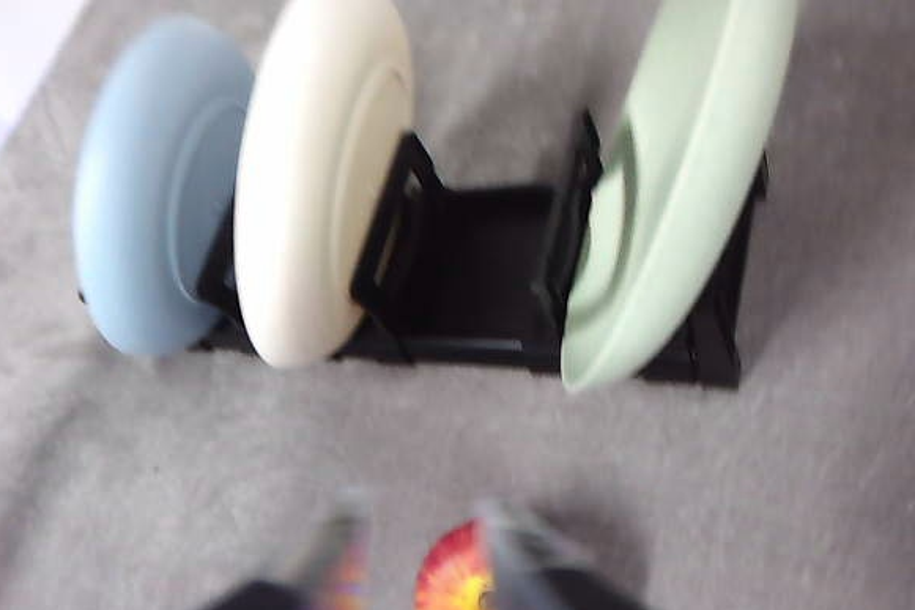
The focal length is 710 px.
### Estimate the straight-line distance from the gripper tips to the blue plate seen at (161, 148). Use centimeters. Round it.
29 centimeters

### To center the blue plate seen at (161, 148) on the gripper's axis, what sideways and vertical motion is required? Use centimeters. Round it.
left by 13 centimeters / up by 5 centimeters

